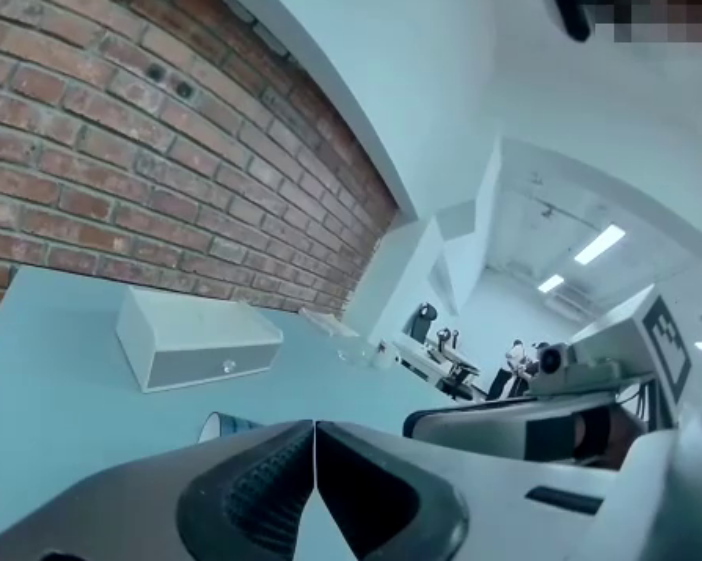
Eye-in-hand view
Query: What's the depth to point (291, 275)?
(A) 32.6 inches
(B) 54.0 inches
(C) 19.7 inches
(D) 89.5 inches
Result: A
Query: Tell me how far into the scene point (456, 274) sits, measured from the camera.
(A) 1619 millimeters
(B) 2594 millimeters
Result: B
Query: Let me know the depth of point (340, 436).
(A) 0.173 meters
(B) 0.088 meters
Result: B
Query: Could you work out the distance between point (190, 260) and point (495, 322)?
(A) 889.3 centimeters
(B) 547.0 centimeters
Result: B
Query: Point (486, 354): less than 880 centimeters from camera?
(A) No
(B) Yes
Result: B
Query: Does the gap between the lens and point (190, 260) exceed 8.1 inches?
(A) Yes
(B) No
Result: A
